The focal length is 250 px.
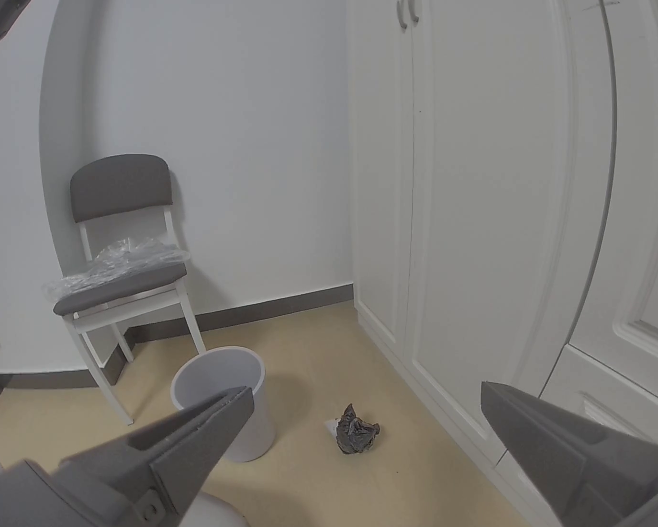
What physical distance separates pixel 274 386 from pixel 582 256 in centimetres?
87.7

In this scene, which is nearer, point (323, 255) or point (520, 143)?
point (520, 143)

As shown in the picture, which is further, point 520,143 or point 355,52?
point 355,52

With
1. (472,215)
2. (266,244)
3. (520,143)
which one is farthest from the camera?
(266,244)

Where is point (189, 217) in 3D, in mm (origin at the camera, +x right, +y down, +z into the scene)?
(-572, -186, 948)

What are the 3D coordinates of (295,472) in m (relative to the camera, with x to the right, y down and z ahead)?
(-0.100, 0.515, 0.505)

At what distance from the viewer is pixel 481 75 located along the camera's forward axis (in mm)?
290

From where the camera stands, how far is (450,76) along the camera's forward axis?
35.3cm

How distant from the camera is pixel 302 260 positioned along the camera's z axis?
3.809ft

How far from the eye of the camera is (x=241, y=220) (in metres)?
1.020

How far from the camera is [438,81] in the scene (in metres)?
0.382

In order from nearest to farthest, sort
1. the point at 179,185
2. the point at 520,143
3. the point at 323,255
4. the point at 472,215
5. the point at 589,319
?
the point at 589,319 → the point at 520,143 → the point at 472,215 → the point at 179,185 → the point at 323,255

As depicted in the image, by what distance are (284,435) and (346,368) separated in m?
0.323

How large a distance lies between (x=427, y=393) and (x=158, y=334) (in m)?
1.167

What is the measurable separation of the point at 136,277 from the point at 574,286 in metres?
0.895

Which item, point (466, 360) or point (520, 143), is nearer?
point (520, 143)

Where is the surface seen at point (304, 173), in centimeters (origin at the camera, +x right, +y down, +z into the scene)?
(-11.0, -38.4, 103.5)

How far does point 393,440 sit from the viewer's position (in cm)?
56.3

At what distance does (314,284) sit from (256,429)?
0.771 metres

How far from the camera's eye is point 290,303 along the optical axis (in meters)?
1.210

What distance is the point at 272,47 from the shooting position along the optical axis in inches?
31.94

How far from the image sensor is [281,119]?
0.930 m

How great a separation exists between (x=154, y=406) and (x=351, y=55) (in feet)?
4.459
